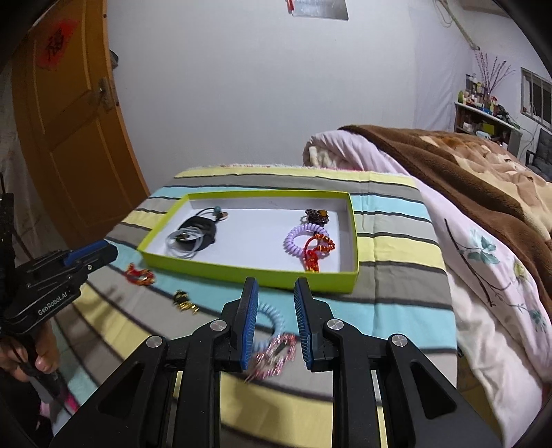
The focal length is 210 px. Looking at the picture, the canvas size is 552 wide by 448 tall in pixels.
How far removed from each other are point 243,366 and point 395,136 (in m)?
0.730

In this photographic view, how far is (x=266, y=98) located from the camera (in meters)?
1.099

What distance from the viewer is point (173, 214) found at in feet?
1.064

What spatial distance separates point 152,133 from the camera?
1.074m

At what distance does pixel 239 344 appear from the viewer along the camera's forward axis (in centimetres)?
7.0

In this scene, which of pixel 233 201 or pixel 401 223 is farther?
pixel 233 201

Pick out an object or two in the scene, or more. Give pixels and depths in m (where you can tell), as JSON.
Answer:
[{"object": "orange door", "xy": [69, 120]}, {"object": "pink quilt", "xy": [483, 276]}, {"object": "red bead bracelet", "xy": [140, 274]}, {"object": "pink charm", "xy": [283, 356], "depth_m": 0.164}, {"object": "purple coil tie", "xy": [304, 237]}, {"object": "lime-green box lid tray", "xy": [214, 268], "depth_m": 0.221}]

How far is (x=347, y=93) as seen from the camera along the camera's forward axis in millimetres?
1143

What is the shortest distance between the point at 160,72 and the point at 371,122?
1.458 m

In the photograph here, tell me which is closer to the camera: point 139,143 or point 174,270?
point 174,270

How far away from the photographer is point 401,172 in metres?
0.444

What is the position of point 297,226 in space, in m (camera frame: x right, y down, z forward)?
(0.030, -0.006, 0.277)

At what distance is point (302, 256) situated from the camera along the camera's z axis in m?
0.247

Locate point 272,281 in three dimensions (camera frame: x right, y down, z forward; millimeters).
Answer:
(-2, 50, 213)

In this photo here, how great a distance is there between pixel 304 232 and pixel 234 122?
1.136m

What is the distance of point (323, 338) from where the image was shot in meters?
0.073

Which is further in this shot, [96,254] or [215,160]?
[215,160]

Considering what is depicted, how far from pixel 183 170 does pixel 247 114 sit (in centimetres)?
54.8
